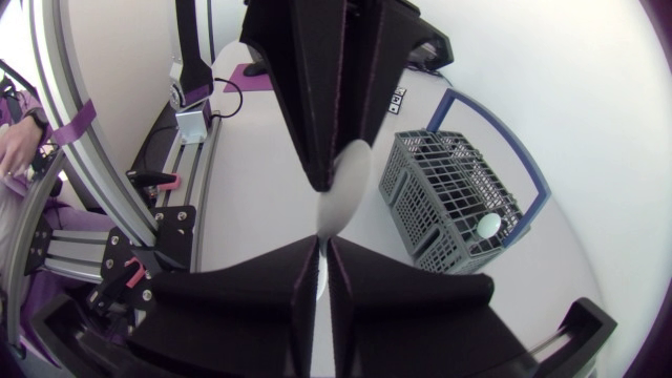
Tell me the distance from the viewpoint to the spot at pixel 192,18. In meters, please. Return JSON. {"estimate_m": 0.28}
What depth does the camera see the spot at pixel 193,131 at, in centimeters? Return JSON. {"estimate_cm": 41}
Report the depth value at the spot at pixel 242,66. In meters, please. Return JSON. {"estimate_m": 0.79}
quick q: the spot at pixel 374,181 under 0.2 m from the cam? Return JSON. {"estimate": false}
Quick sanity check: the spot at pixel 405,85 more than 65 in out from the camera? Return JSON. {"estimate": false}
